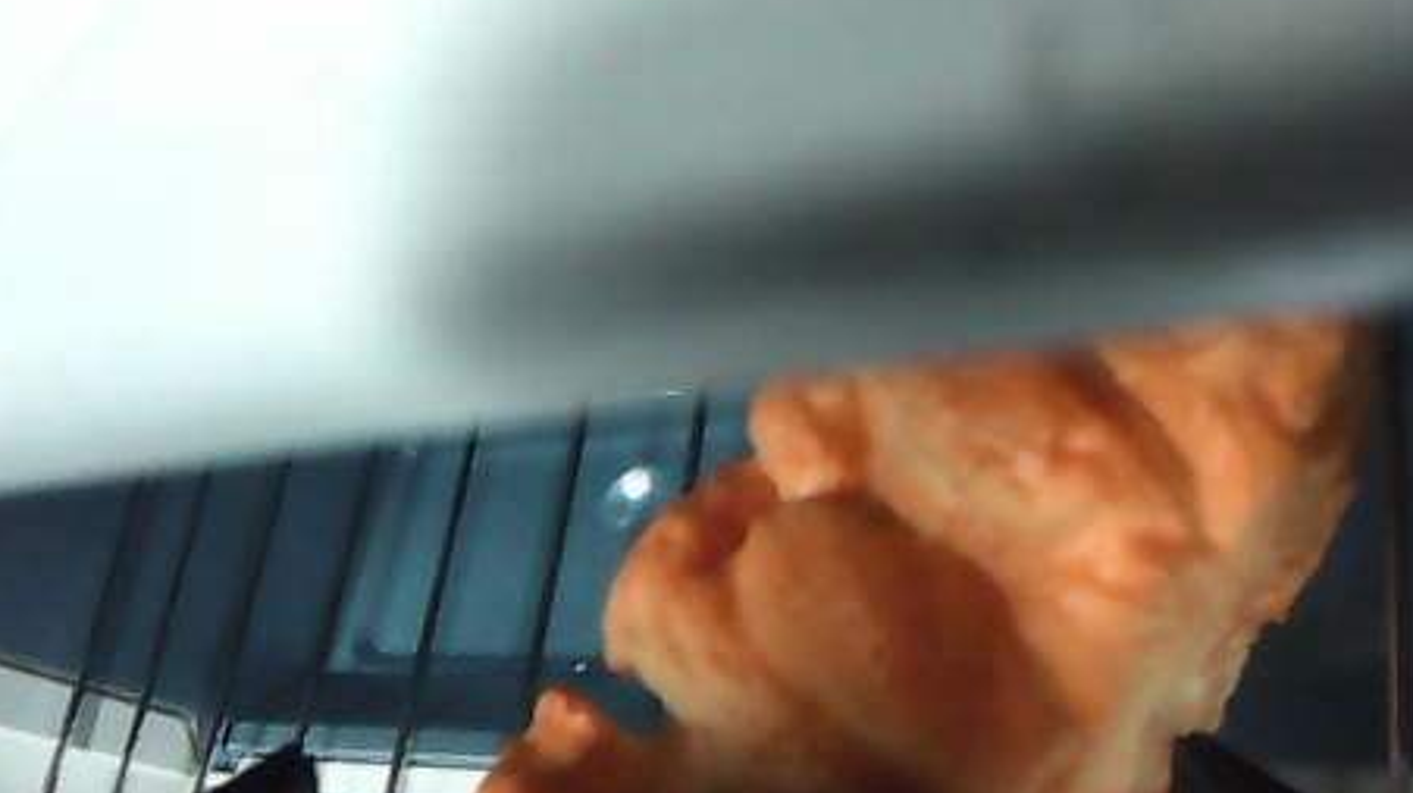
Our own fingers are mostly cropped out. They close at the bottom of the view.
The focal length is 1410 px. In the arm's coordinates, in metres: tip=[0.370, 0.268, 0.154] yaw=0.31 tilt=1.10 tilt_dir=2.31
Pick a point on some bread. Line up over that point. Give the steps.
Bread: at (903, 769)
Where the gripper would land: (754, 786)
Offset right in the picture ≈ 0.017 m
Offset up in the picture ≈ -0.003 m
Picture right, in the arm's axes = (cos(yaw), sin(yaw)) = (cos(0.31), sin(0.31)) = (0.952, 0.305)
Picture up, in the arm's axes = (-sin(yaw), cos(yaw)) = (-0.305, 0.952)
Move = offset right × picture right + offset up × picture up = 0.017 × (0.952, 0.305) + (-0.003) × (-0.305, 0.952) = (0.017, 0.002) m
Target = tip + move = (0.370, 0.268) + (0.017, 0.002) = (0.387, 0.270) m
Distance to move = √(0.017² + 0.002²) = 0.017 m
Lined up already (within 0.02 m)? 0.017 < 0.02, so yes
